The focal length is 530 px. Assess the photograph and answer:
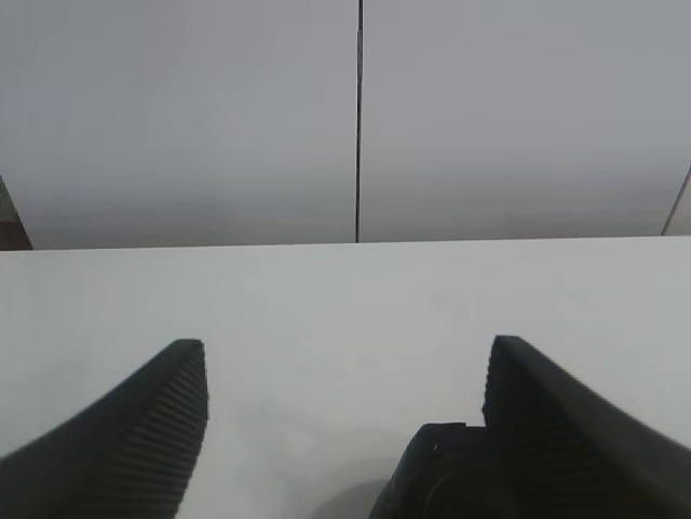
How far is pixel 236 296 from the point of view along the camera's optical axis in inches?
20.16

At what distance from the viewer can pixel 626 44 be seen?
55.0 centimetres

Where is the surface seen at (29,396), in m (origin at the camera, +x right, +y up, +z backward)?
(-0.255, -0.130, -0.437)

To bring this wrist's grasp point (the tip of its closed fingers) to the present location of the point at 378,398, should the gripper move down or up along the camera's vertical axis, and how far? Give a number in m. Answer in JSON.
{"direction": "down", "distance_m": 0.094}

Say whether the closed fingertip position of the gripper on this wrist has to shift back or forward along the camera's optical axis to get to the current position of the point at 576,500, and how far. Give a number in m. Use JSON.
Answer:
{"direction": "back", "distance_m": 0.039}

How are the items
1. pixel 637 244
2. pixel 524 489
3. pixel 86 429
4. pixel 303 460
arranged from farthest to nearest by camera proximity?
pixel 637 244
pixel 303 460
pixel 524 489
pixel 86 429

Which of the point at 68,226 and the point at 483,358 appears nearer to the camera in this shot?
the point at 483,358

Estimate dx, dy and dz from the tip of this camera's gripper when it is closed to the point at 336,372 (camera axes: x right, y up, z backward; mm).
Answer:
(-6, -80, -315)

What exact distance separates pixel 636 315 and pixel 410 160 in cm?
28.7

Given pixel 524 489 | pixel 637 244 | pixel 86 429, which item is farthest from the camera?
pixel 637 244

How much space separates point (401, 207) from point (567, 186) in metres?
0.203

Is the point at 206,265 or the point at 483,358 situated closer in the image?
the point at 483,358

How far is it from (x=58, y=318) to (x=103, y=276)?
0.061 m

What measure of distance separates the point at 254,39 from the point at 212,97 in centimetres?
7.9

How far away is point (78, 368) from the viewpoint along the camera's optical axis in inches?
18.00

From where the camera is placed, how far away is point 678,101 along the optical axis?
0.590 meters

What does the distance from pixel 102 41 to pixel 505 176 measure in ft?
1.528

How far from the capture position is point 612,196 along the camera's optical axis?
0.663m

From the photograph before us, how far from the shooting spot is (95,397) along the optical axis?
0.431 metres

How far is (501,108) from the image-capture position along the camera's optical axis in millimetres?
593

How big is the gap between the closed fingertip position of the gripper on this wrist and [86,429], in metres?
0.056

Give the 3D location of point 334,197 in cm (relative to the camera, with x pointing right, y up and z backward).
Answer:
(-1.1, 4.7, -65.4)

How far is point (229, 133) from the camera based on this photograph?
1.964 feet

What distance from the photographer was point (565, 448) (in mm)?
85

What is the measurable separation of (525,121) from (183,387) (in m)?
0.575

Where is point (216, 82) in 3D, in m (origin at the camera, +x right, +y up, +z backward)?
(-0.133, 0.161, -0.562)

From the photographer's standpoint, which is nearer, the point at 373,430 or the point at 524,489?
the point at 524,489
